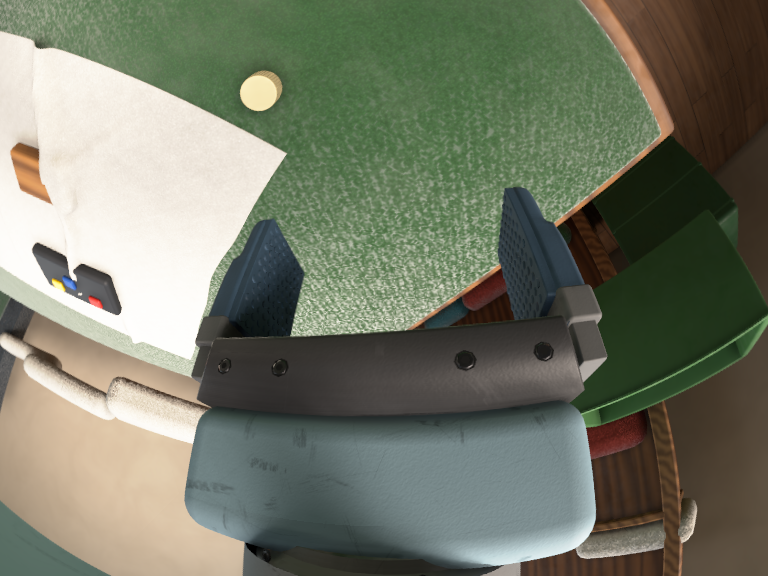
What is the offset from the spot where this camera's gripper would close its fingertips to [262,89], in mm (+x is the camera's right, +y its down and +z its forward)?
(-97, -130, 57)

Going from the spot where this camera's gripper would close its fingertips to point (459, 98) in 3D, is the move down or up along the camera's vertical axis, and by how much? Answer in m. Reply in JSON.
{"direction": "up", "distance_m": 0.132}

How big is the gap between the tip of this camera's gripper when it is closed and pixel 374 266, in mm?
259

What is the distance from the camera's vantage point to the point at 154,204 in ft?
0.938

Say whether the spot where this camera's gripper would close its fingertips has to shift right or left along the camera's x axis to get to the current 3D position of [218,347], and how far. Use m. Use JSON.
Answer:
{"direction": "left", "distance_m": 0.050}

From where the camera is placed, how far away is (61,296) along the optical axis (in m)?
0.460

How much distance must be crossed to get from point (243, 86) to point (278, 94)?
0.097 ft

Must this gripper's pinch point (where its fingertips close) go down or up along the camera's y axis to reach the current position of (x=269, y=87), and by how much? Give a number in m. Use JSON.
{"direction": "up", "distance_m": 0.130}

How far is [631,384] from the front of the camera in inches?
15.87

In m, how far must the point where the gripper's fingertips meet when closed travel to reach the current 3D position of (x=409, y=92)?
0.156

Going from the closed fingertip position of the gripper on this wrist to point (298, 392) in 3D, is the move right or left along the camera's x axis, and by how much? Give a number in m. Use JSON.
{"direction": "left", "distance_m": 0.022}

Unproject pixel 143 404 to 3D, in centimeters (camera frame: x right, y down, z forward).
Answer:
(-112.2, 54.3, 102.9)

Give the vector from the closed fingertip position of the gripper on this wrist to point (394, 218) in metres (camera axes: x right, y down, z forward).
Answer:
(0.008, -0.052, 0.193)

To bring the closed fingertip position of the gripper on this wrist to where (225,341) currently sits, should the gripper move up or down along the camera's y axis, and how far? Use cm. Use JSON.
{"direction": "down", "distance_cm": 3.8}

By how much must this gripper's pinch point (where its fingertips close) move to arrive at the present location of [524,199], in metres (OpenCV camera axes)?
(0.048, -0.009, -0.030)

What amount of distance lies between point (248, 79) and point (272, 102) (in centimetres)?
2.8

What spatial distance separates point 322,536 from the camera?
0.043 m

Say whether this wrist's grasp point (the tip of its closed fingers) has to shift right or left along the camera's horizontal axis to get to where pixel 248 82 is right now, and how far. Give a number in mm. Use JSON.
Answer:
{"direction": "left", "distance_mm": 107}

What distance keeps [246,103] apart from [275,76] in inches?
1.25

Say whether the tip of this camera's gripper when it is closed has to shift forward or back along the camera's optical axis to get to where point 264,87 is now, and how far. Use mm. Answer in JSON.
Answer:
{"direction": "forward", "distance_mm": 56}
